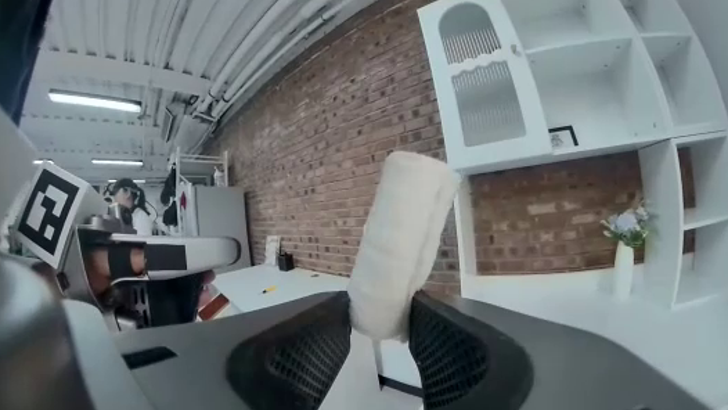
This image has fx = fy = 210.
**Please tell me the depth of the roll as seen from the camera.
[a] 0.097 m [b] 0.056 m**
a

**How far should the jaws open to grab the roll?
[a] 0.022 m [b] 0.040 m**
b

